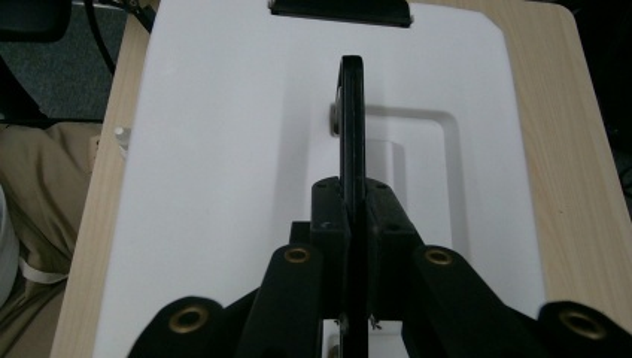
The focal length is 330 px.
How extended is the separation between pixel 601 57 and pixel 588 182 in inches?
36.72

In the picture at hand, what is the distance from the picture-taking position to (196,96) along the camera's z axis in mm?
130

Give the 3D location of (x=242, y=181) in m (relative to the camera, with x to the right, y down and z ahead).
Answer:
(-0.027, 0.001, 0.120)

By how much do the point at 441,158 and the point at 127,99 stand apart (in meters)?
0.347

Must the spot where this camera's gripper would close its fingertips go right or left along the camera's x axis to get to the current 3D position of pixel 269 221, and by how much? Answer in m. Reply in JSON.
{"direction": "left", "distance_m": 0.025}

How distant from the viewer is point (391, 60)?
152 mm

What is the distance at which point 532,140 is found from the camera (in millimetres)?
395

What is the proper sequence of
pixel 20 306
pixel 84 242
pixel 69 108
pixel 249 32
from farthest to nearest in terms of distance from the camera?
pixel 69 108 → pixel 20 306 → pixel 84 242 → pixel 249 32

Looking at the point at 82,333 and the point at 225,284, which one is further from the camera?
the point at 82,333

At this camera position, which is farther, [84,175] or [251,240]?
[84,175]

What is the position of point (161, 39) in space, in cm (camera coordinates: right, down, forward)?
(-6.6, -6.0, 13.9)

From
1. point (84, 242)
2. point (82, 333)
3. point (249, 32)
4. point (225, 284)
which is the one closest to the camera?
point (225, 284)

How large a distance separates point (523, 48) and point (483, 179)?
40.5 cm

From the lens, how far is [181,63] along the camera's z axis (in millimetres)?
134

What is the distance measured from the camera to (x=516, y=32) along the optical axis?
441mm

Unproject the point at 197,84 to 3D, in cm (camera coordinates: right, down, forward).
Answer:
(-4.8, -3.9, 13.2)

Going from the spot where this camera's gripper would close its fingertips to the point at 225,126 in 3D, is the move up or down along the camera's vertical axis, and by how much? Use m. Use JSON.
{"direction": "up", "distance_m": 0.027}

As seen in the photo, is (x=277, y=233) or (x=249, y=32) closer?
(x=277, y=233)

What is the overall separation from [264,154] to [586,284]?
0.408 m

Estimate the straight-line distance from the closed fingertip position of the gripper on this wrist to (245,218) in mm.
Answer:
35

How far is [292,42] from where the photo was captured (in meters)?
0.147

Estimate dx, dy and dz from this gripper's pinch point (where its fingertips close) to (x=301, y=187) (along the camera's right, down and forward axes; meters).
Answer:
(-0.014, -0.003, 0.010)

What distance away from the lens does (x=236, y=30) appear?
0.144 meters

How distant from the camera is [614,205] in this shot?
38.2cm

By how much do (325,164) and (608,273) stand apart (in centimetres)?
41.0

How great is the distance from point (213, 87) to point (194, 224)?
0.057 meters

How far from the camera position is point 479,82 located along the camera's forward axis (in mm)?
155
